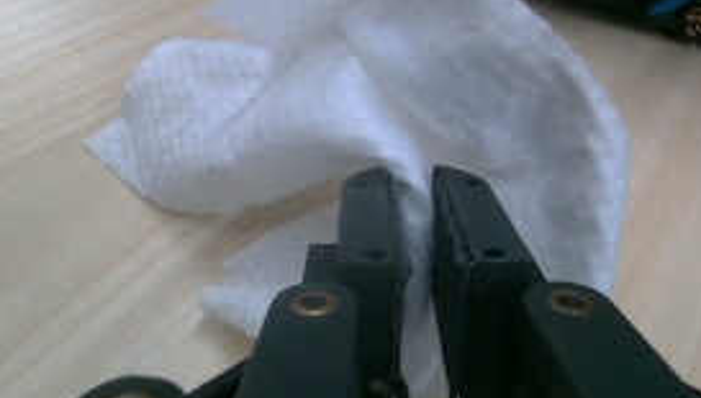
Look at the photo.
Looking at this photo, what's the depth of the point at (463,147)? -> 10.3 cm
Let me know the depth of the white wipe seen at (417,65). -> 10.1 cm
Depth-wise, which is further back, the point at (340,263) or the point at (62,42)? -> the point at (62,42)
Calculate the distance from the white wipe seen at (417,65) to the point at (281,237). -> 4.7 cm
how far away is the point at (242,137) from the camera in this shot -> 11.6 cm
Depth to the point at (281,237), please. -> 12.1 cm
